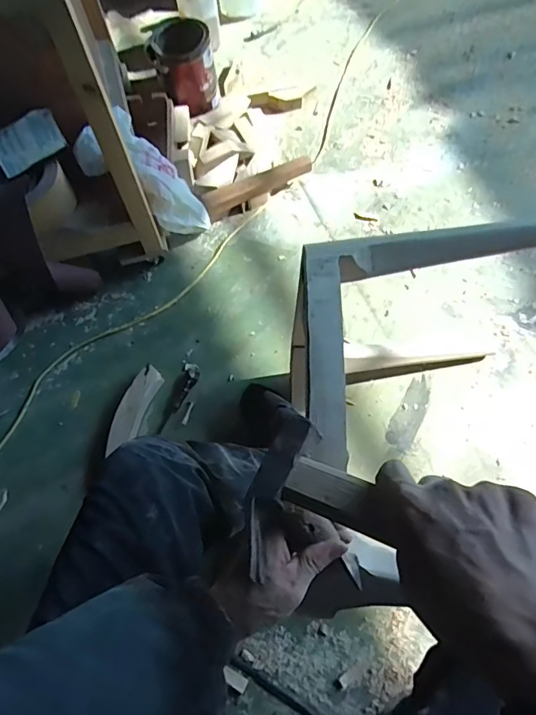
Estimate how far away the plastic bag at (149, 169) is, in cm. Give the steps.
Edges: (87, 125), (183, 235)
Actual size ≈ 34.4 cm
Size in the image = √((183 - 87)² + (235 - 125)²) = 146 px
Focal length ≈ 480 px
Distance from the camera = focal length × actual size / size in the image = 480 × 34.4 / 146 = 113.1 cm
